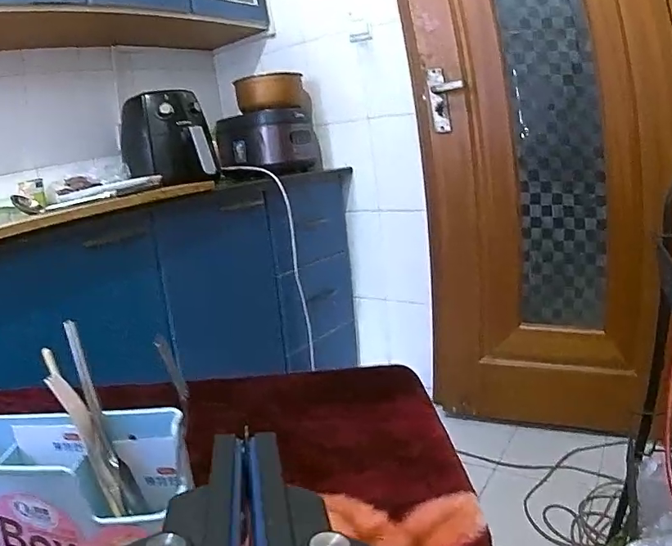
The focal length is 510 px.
Estimate how far from the lens pixel 112,471 is. Give it in m. Number only.
0.27
Based on this photo, what's the distance between pixel 45,137 and pixel 515,97? Give it in m. Number only.
1.32
What's the depth of pixel 515,97 in this frame? Give it in m. Number only.
1.24
Pixel 121,226 — depth? Give it in m. Number only.
0.95
I'd like the distance from the camera to pixel 444,37. Give it in m. Number only.
1.26
